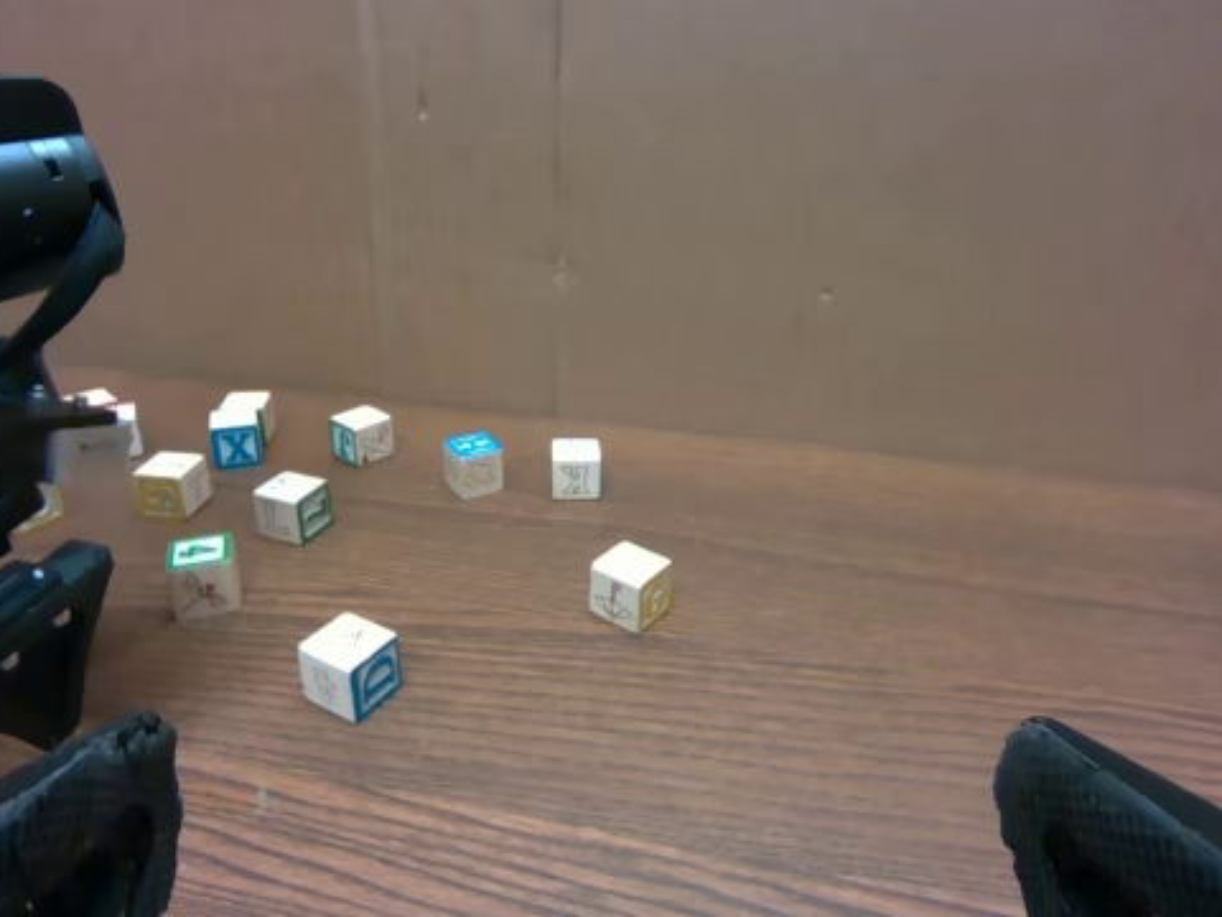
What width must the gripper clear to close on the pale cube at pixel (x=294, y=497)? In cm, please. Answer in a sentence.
A grasp on the pale cube at pixel (x=294, y=497) requires a jaw opening of about 4.2 cm.
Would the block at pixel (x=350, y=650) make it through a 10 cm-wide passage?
Yes
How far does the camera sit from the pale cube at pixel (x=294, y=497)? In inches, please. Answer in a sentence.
The distance between the lens and the pale cube at pixel (x=294, y=497) is 18.3 in.
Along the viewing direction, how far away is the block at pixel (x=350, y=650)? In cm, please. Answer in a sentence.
From the viewpoint of this photo, the block at pixel (x=350, y=650) is 34.6 cm away.
